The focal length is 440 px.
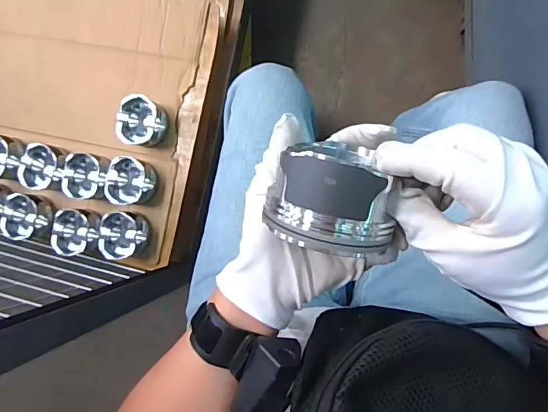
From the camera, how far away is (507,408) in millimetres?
293

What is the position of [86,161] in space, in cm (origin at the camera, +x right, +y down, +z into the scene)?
(-34.9, -8.3, 81.5)

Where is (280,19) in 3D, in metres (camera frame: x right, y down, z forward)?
(0.016, -0.435, 1.026)

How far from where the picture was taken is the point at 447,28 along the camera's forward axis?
96.7cm

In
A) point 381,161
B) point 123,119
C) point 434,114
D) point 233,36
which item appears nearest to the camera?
point 381,161

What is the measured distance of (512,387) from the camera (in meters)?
0.295

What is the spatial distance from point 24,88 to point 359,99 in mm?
722

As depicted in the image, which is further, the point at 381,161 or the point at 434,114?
the point at 434,114

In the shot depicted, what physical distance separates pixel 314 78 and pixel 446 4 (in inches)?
12.78

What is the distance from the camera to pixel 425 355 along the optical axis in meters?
0.289

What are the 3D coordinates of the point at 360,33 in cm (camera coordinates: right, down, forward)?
(20.2, -40.4, 102.5)

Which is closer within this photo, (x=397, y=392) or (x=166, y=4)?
(x=397, y=392)

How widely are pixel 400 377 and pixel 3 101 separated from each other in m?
0.942

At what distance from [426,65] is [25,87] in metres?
0.859

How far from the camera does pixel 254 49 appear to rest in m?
1.042

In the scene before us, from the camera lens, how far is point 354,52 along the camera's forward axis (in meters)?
1.028

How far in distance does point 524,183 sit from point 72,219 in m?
0.776

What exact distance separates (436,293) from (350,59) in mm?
714

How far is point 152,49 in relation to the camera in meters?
0.830

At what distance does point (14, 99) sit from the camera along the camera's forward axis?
2.946 feet

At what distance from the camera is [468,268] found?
0.831ft

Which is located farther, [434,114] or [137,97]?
[137,97]

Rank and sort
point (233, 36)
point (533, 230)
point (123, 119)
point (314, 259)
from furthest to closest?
point (233, 36), point (123, 119), point (314, 259), point (533, 230)
